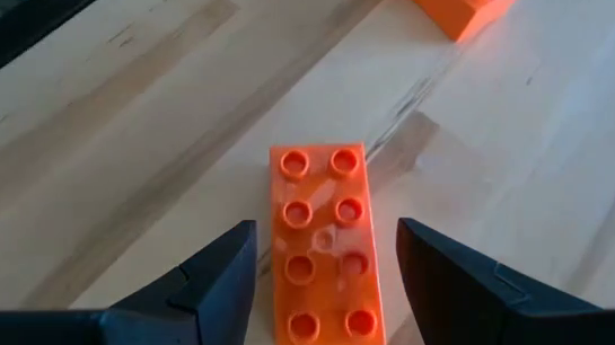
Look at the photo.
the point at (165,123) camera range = 6 in.
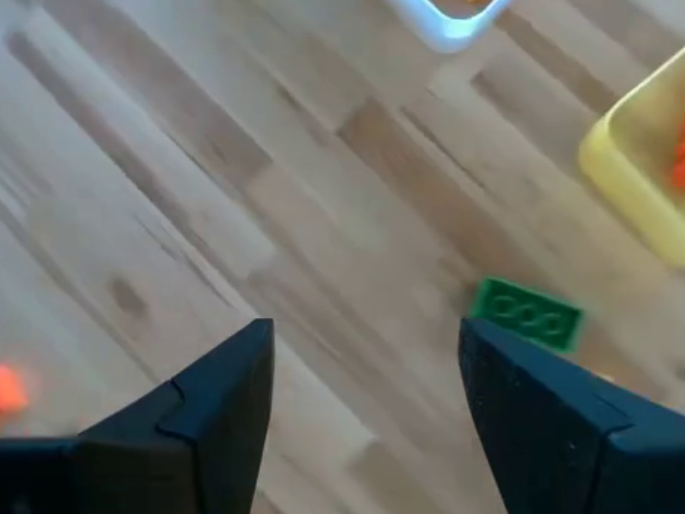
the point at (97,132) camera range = 14 in.
